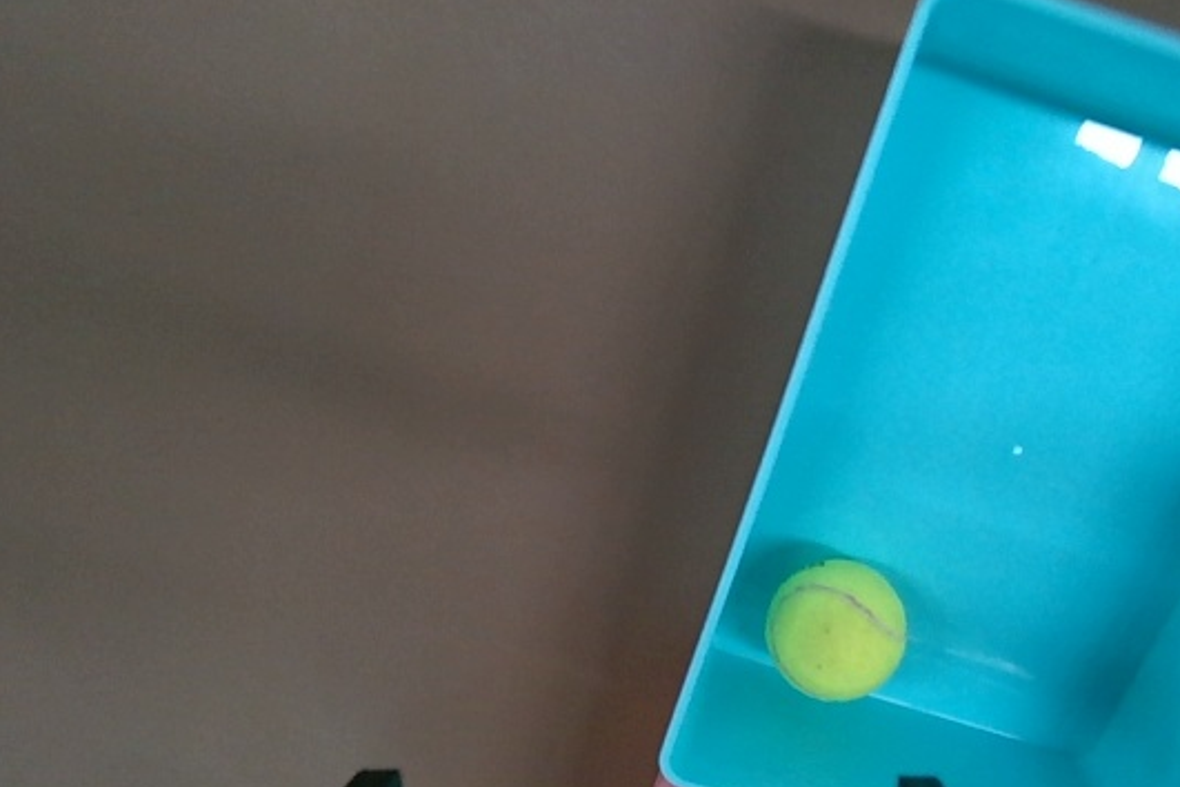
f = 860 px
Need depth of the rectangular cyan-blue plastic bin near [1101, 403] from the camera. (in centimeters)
Relative to the camera, the rectangular cyan-blue plastic bin near [1101, 403] sits at a depth of 38.1 cm.
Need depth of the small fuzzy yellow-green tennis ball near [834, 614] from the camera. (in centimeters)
Relative to the camera, the small fuzzy yellow-green tennis ball near [834, 614] sits at a depth of 36.9 cm.
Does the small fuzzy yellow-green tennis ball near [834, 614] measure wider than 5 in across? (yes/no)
no
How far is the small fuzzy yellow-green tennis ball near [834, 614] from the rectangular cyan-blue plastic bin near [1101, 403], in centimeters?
The distance of the small fuzzy yellow-green tennis ball near [834, 614] from the rectangular cyan-blue plastic bin near [1101, 403] is about 15.2 cm.
